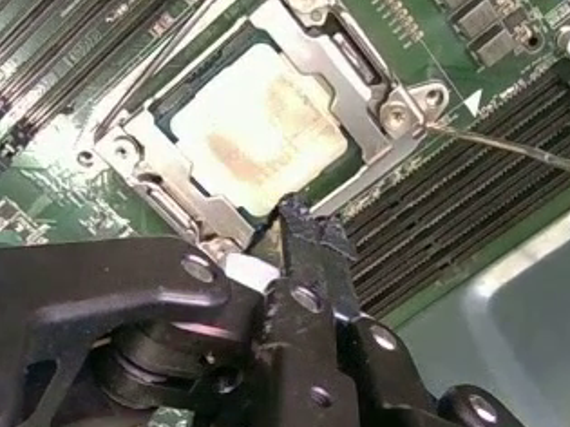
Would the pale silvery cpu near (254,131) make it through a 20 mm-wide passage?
No.

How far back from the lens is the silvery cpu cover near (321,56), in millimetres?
204 mm.

